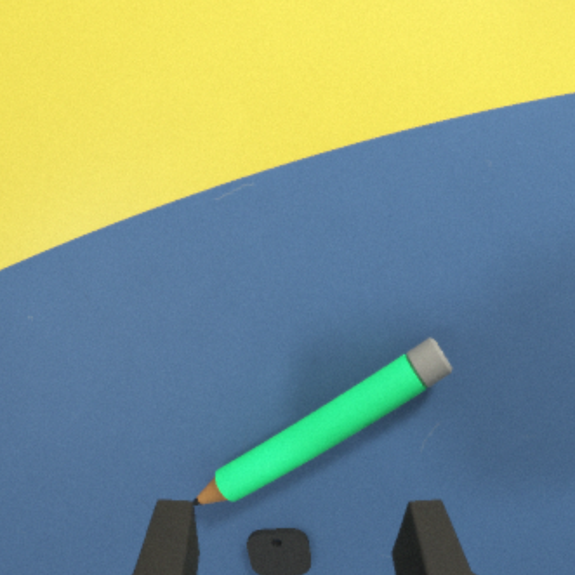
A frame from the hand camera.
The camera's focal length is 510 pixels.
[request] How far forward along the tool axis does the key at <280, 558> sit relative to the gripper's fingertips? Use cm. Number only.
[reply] 3.6
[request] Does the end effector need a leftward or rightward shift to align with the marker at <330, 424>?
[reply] right
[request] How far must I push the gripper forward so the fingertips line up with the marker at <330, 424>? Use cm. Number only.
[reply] 3.9
